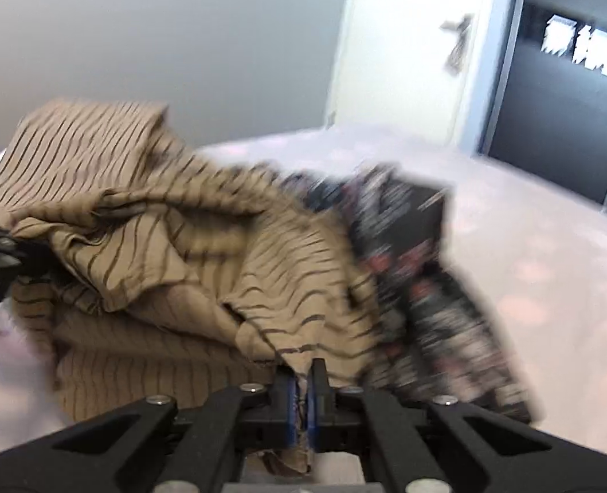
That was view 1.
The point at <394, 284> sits 31.5 cm from the camera.
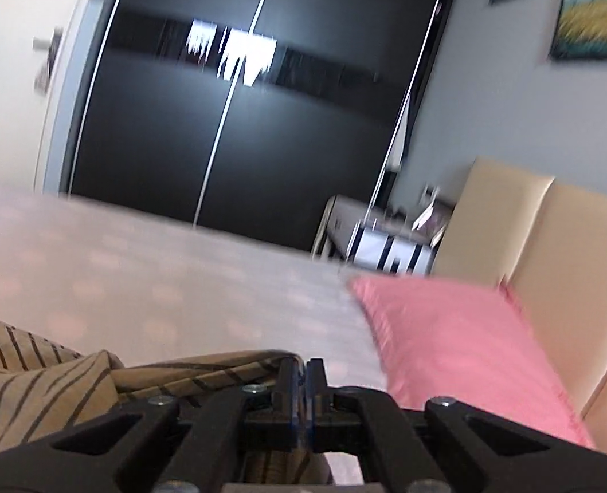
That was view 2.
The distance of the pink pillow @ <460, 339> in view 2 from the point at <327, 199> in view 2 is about 159.5 cm.
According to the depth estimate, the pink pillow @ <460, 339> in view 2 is 79.4 cm from the camera.
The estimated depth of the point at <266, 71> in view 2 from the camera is 204.7 cm.
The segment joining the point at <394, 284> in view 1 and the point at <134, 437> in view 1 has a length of 26.7 cm.
